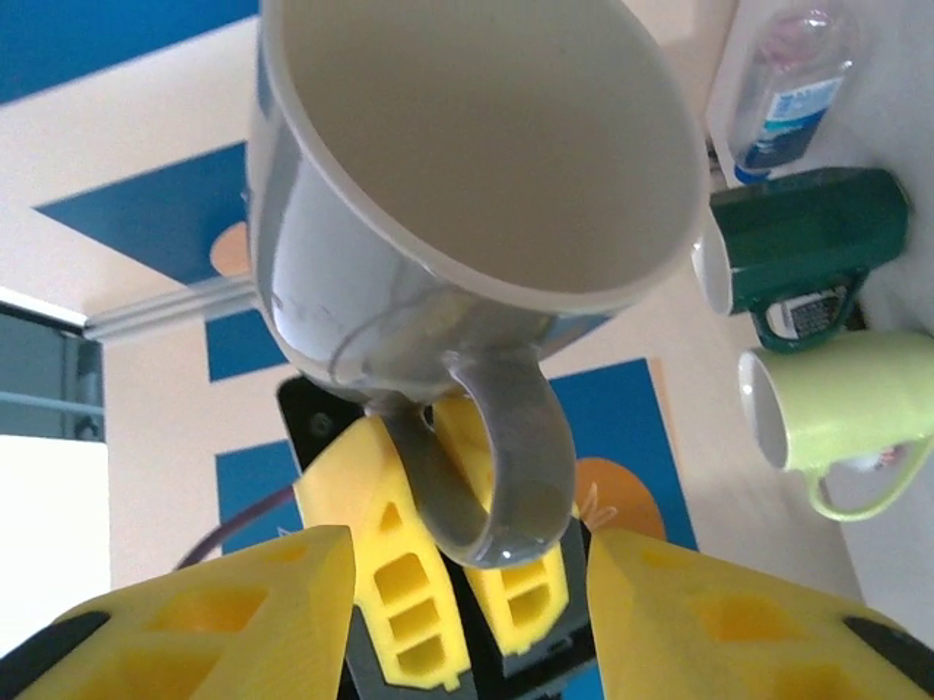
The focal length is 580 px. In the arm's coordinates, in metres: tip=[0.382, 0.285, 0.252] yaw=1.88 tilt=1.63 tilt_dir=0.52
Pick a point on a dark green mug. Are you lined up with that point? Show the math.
Dark green mug: pixel (796, 241)
Going straight down, the gripper lands at: (492, 551)
Error right in the picture ≈ 0.134 m
Error up in the picture ≈ -0.257 m (measured parallel to the ground, though from here the point appears above the landing spot)
Picture right, in the arm's axes = (cos(yaw), sin(yaw)) = (cos(1.88), sin(1.88)) = (-0.304, 0.953)
Picture up, in the arm's axes = (-sin(yaw), cos(yaw)) = (-0.953, -0.304)
Move = error right × picture right + error up × picture up = 0.134 × (-0.304, 0.953) + (-0.257) × (-0.953, -0.304) = (0.204, 0.206) m
New position = tip + move = (0.382, 0.285) + (0.204, 0.206) = (0.586, 0.491) m
Length of the move = √(0.204² + 0.206²) = 0.290 m
Lined up (within 0.02 m)? 0.290 ≥ 0.02, so no
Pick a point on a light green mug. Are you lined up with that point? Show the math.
Light green mug: pixel (839, 409)
Going straight down, the gripper lands at: (492, 551)
Error right in the picture ≈ 0.211 m
Error up in the picture ≈ -0.189 m (measured parallel to the ground, though from here the point appears above the landing spot)
Picture right, in the arm's axes = (cos(yaw), sin(yaw)) = (cos(1.88), sin(1.88)) = (-0.304, 0.953)
Picture up, in the arm's axes = (-sin(yaw), cos(yaw)) = (-0.953, -0.304)
Move = error right × picture right + error up × picture up = 0.211 × (-0.304, 0.953) + (-0.189) × (-0.953, -0.304) = (0.116, 0.259) m
New position = tip + move = (0.382, 0.285) + (0.116, 0.259) = (0.498, 0.544) m
Length of the move = √(0.116² + 0.259²) = 0.284 m
Lined up (within 0.02 m)? 0.284 ≥ 0.02, so no
